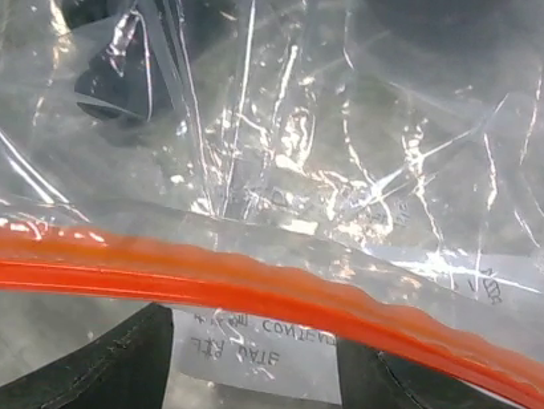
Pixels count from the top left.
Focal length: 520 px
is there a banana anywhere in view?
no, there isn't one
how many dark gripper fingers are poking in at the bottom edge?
two
How far do the fingertips need to slide left or right to match up with the zip-top bag seen at (287,136)? Roughly is fine. Use a full sentence.
Laterally, the zip-top bag seen at (287,136) lies away from the gripper tips by 1 cm to the right.
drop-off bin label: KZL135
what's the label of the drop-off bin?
KZL135
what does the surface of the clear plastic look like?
it's creased and wrinkled, with lots of bright shiny glare on it.
How far away does the zip-top bag seen at (287,136) sit from the point where this was shot? Roughly is fine. Use a full sentence.
The distance between the lens and the zip-top bag seen at (287,136) is 18 cm.
